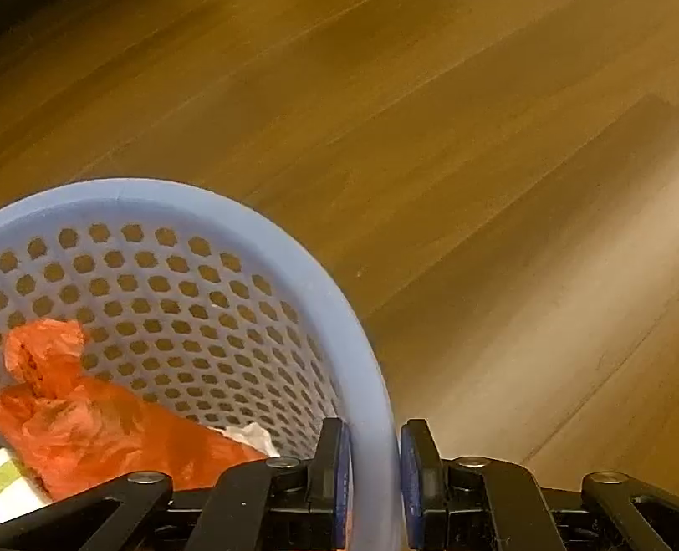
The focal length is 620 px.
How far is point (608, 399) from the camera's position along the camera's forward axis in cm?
37.9

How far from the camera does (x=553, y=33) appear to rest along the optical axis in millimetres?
569

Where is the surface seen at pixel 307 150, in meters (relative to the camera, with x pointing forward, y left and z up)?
(0.520, 0.027, 0.105)

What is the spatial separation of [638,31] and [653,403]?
403mm

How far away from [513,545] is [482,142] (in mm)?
466

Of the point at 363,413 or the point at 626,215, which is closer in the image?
the point at 363,413

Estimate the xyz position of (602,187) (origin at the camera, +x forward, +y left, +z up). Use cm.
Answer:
(46.5, -21.0, 7.2)

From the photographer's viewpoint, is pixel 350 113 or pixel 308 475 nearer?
pixel 308 475

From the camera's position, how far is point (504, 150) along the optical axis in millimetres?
495

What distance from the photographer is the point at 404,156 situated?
503 mm

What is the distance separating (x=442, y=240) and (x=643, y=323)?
0.160 metres

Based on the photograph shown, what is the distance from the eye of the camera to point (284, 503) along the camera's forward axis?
91mm

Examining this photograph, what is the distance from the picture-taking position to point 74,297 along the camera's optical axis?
0.207 meters

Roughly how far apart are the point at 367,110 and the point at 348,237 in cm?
13.6

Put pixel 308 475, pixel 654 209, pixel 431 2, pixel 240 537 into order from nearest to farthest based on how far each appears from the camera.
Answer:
pixel 240 537, pixel 308 475, pixel 654 209, pixel 431 2

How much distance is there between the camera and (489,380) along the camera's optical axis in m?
0.399

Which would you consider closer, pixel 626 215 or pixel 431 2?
pixel 626 215

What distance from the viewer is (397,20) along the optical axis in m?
0.598

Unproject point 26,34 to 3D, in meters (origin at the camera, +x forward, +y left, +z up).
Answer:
(0.702, 0.408, 0.320)

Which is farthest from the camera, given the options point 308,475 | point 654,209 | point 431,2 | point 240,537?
point 431,2

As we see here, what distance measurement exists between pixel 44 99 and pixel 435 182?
439mm

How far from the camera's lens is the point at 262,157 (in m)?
0.523

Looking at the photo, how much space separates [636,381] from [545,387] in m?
0.065
